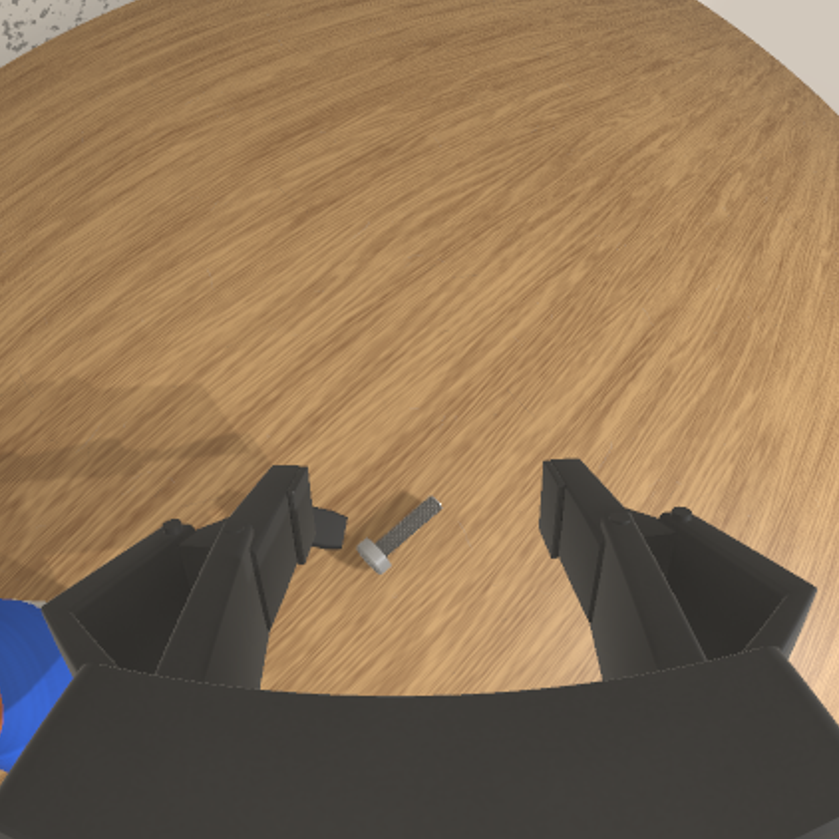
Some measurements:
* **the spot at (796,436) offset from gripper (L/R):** right by 9.9 inches
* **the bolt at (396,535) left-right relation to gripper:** left
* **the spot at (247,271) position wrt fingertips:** left by 3.5 inches; up by 2.5 inches; forward by 4.8 inches
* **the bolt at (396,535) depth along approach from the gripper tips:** 1.9 inches
